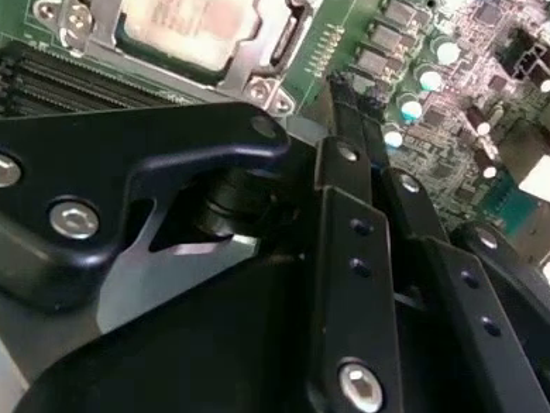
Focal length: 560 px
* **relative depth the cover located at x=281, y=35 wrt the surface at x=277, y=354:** 12.5cm
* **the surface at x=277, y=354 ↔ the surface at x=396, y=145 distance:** 16.2cm
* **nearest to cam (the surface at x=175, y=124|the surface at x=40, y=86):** the surface at x=175, y=124
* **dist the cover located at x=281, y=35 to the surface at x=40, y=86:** 9.6cm
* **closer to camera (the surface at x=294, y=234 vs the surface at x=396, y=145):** the surface at x=294, y=234
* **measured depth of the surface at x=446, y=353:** 8.2cm
